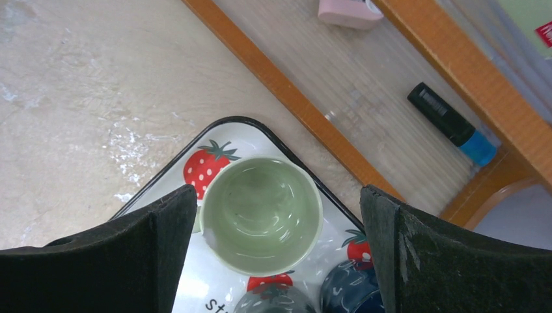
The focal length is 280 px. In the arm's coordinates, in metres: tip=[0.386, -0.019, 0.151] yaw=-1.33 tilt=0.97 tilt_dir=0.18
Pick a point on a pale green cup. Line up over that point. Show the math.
Pale green cup: pixel (261, 208)
Spot straight below the gripper: (267, 186)
Offset right in the picture ≈ -0.007 m
Offset up in the picture ≈ -0.023 m
Picture right, in the arm's axes = (cos(yaw), sin(yaw)) = (cos(-1.33), sin(-1.33)) = (0.238, -0.971)
Picture up, in the arm's axes = (-sin(yaw), cos(yaw)) = (0.971, 0.238)
Move = offset right · picture right + offset up · picture up = -0.007 · (0.238, -0.971) + (-0.023) · (0.971, 0.238) = (-0.024, 0.001) m
New position = tip + move = (0.386, -0.019) + (-0.024, 0.001) = (0.362, -0.018) m
Length of the move = √((-0.024)² + 0.001²) = 0.024 m
Lined up to begin with (within 0.02 m)? 0.024 ≥ 0.02, so no
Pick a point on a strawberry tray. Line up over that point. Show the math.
Strawberry tray: pixel (236, 138)
Spot straight below the gripper: (267, 186)
Offset right in the picture ≈ -0.032 m
Offset up in the picture ≈ 0.047 m
Picture right, in the arm's axes = (cos(yaw), sin(yaw)) = (cos(-1.33), sin(-1.33)) = (0.238, -0.971)
Picture up, in the arm's axes = (-sin(yaw), cos(yaw)) = (0.971, 0.238)
Move = offset right · picture right + offset up · picture up = -0.032 · (0.238, -0.971) + 0.047 · (0.971, 0.238) = (0.038, 0.042) m
New position = tip + move = (0.386, -0.019) + (0.038, 0.042) = (0.424, 0.023) m
Length of the move = √(0.038² + 0.042²) = 0.057 m
Lined up to begin with (within 0.02 m)? 0.057 ≥ 0.02, so no
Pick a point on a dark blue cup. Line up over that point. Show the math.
Dark blue cup: pixel (349, 290)
Spot straight below the gripper: (267, 186)
Offset right in the picture ≈ 0.067 m
Offset up in the picture ≈ -0.085 m
Picture right, in the arm's axes = (cos(yaw), sin(yaw)) = (cos(-1.33), sin(-1.33)) = (0.238, -0.971)
Picture up, in the arm's axes = (-sin(yaw), cos(yaw)) = (0.971, 0.238)
Move = offset right · picture right + offset up · picture up = 0.067 · (0.238, -0.971) + (-0.085) · (0.971, 0.238) = (-0.067, -0.085) m
New position = tip + move = (0.386, -0.019) + (-0.067, -0.085) = (0.319, -0.104) m
Length of the move = √((-0.067)² + (-0.085)²) = 0.108 m
Lined up to begin with (within 0.02 m)? 0.108 ≥ 0.02, so no
